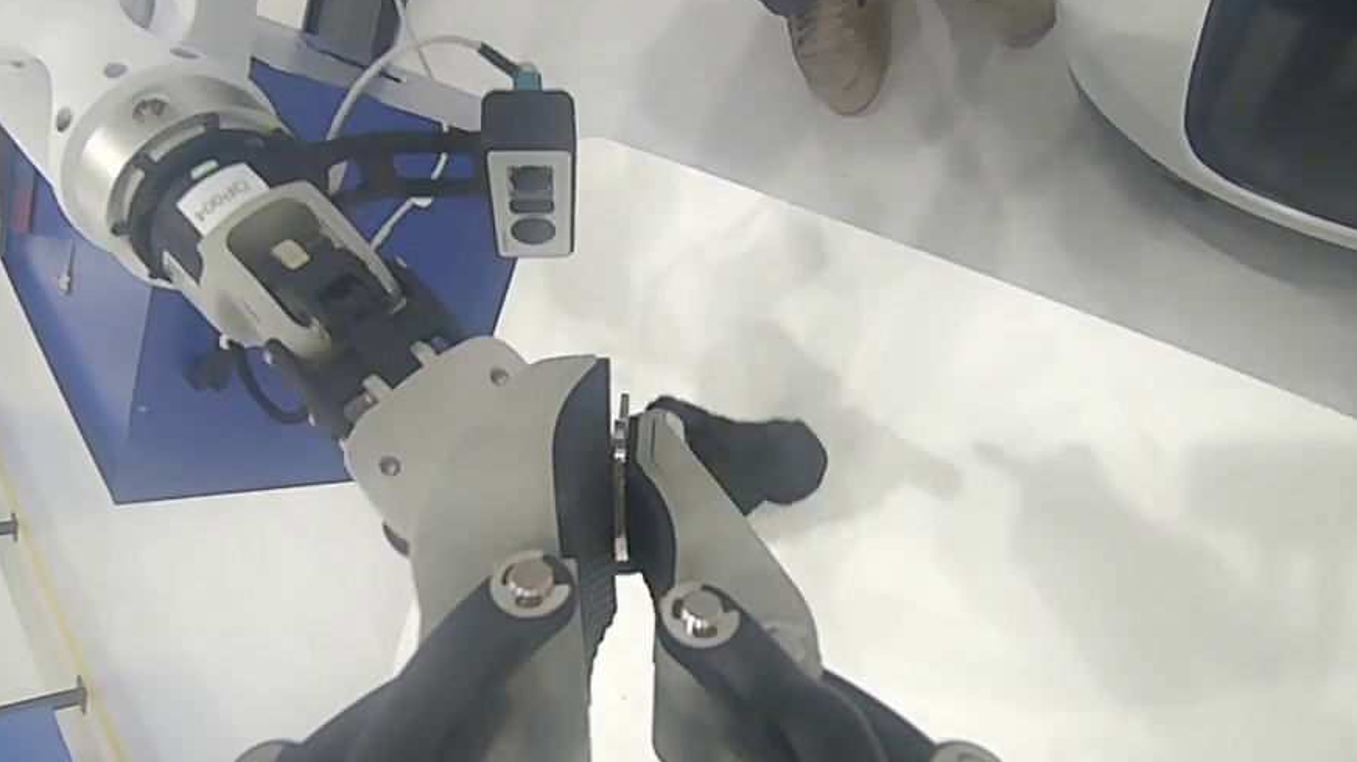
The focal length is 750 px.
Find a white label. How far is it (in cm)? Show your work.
Location: (223, 193)
Endpoints: (189, 217), (253, 172)
Apparent span = √((253 − 189)² + (217 − 172)²) = 78 px
Actual span ≈ 2.4 cm
Depth = focal length × actual span / apparent span = 750 × 2.4 / 78 = 23.1 cm
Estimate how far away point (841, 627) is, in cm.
41.4
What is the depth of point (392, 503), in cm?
20.2
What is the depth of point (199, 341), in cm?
63.7
